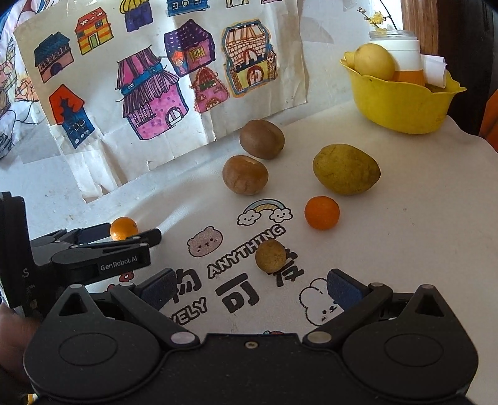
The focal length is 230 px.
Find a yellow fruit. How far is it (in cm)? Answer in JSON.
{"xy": [373, 61], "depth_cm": 22.1}
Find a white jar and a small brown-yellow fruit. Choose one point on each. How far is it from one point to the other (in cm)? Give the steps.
White jar: at (401, 53), depth ≈ 21.5 cm
Small brown-yellow fruit: at (270, 255), depth ≈ 19.2 cm
Offset across the image ≈ 32.3 cm
Depth offset = 21.5 - 19.2 = 2.3 cm
Distance = √(offset across the image² + depth offset²) = √(32.3² + 2.3²) = 32.4 cm
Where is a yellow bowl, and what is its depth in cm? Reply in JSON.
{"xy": [401, 103], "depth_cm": 24.1}
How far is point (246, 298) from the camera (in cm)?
19.3
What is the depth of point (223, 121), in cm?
30.0
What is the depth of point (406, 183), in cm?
23.6
